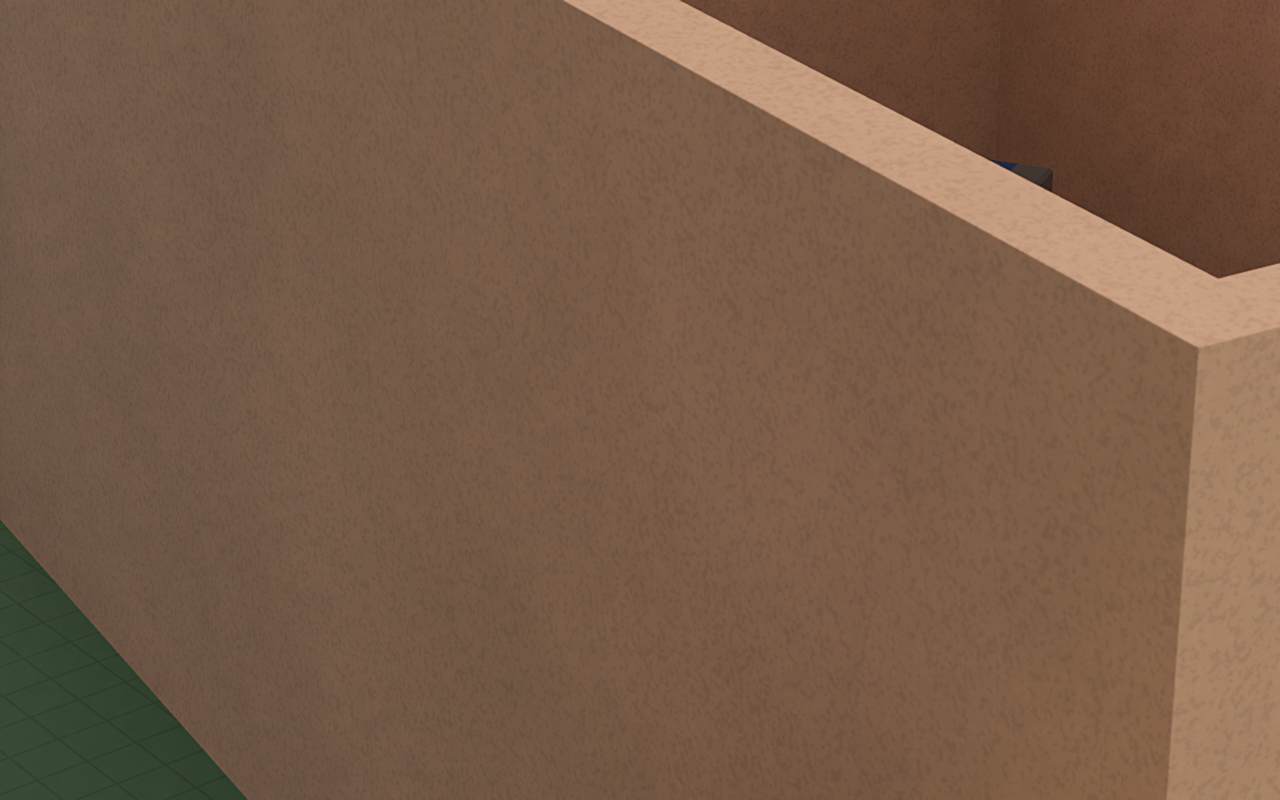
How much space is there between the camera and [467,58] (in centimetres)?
40.5

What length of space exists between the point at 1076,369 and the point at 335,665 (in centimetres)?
21.1

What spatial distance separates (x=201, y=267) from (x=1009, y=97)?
28.5 centimetres

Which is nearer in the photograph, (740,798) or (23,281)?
(740,798)

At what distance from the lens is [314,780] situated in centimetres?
51.1

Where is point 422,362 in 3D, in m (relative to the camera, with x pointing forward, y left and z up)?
(0.438, 0.029, 0.005)

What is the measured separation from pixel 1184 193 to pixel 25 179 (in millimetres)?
253

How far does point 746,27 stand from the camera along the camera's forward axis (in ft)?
2.31

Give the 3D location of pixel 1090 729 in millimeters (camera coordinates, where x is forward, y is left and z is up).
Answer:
(315, -44, -32)

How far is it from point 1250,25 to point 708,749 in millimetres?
319

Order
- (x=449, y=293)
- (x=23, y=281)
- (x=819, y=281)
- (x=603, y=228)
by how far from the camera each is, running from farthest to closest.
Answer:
(x=23, y=281)
(x=449, y=293)
(x=603, y=228)
(x=819, y=281)

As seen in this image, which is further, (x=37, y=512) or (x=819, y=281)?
(x=37, y=512)

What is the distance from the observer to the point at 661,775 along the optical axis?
401mm

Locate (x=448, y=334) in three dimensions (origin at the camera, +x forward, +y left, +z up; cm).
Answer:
(42.9, 2.5, 0.9)

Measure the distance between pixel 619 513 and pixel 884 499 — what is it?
62 mm

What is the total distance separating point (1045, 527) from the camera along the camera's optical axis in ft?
1.03

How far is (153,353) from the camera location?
534 millimetres

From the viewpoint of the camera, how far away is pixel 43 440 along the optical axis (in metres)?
0.60

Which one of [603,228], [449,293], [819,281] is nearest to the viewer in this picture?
[819,281]

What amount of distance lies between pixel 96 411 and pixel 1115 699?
11.58 inches

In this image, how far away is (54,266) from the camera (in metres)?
0.57

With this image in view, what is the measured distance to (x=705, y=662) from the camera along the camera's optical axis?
0.38 metres

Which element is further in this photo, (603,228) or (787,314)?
(603,228)
